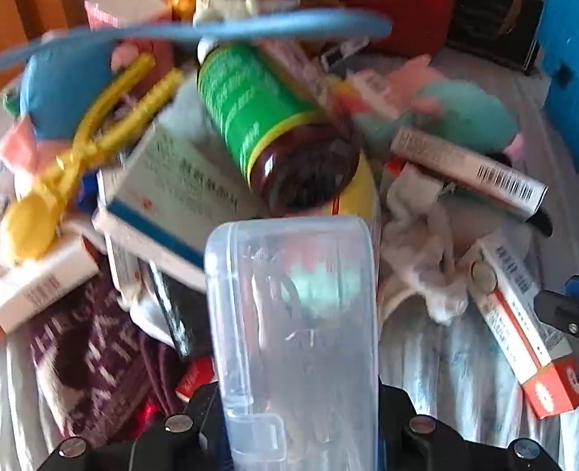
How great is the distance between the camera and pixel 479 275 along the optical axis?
0.205 metres

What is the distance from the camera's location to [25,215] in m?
0.208

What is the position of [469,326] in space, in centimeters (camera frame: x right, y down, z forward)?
(12.2, 6.0, 21.5)

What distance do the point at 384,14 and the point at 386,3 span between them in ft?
0.062

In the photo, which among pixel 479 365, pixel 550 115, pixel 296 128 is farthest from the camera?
pixel 550 115

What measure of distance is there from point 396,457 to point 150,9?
1.061ft

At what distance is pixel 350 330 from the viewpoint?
0.075 meters

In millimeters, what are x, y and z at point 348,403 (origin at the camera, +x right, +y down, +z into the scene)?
(13, 38, 74)

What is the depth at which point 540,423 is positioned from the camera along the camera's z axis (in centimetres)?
17.1

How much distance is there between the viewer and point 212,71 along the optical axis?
17.9cm

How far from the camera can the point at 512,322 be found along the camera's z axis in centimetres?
18.6

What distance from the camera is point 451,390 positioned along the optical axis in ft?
0.631

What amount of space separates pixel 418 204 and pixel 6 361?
330mm

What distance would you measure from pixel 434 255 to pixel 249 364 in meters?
0.156

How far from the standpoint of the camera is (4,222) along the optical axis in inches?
8.15

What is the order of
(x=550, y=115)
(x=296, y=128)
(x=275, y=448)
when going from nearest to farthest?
(x=275, y=448), (x=296, y=128), (x=550, y=115)

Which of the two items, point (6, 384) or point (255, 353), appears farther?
point (6, 384)

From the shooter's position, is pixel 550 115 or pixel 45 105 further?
pixel 550 115

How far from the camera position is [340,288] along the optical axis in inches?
3.00

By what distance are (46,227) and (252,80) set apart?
0.577 feet

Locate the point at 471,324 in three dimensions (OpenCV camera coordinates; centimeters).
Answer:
(12.4, 5.9, 21.5)

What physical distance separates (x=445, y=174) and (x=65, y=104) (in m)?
0.285

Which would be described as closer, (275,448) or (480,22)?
(275,448)
